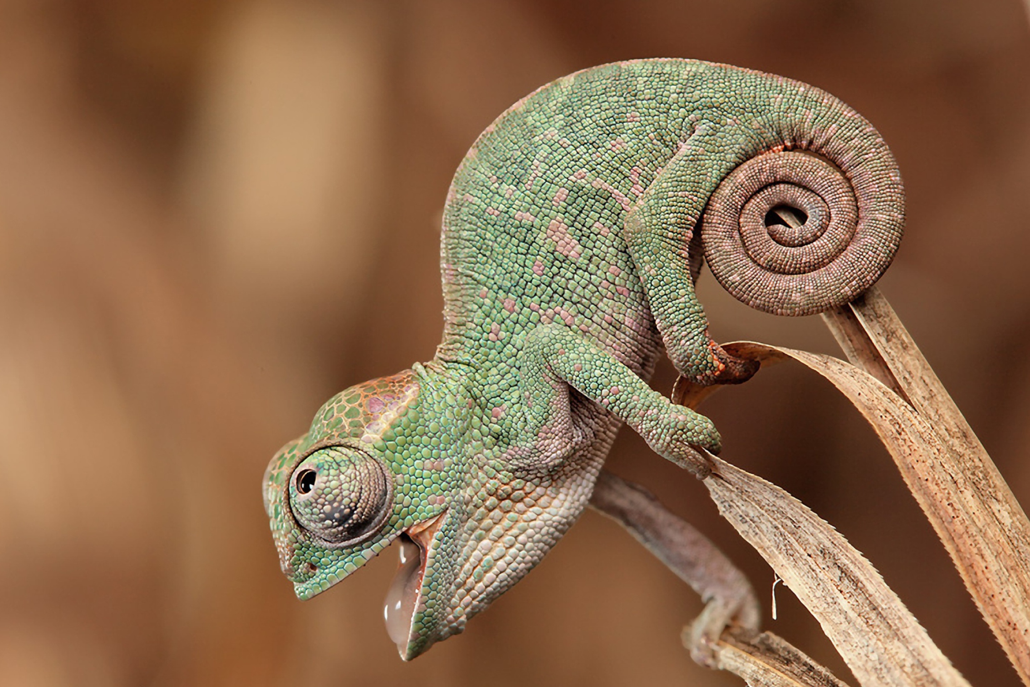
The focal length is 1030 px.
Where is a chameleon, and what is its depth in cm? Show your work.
Position in the image: (577, 321)
Opposite edges: (299, 594), (819, 89)
Size in the image = sqrt((819 - 299)**2 + (594 - 89)**2) = 725 px
Physical size ~ 6.5 cm
Distance from the camera = focal length * physical size / size in the image = 1030 * 6.5 / 725 = 9.2 cm
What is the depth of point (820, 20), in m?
0.114
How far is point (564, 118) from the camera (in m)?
0.093
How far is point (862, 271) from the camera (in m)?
0.086
